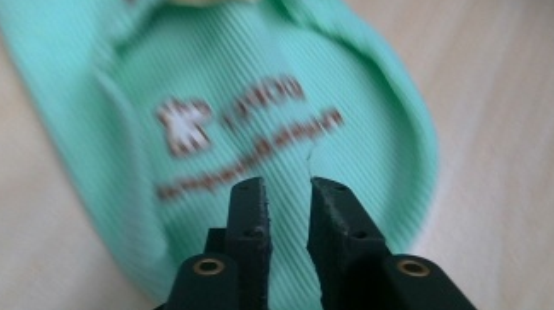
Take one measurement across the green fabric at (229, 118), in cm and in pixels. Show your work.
Real size ≈ 13.3 cm
Edge pixels: (81, 193), (384, 41)
Size in the image = √((384 − 81)² + (193 − 41)²) = 339 px
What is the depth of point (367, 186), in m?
0.13
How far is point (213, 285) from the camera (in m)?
0.07
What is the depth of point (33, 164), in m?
0.13
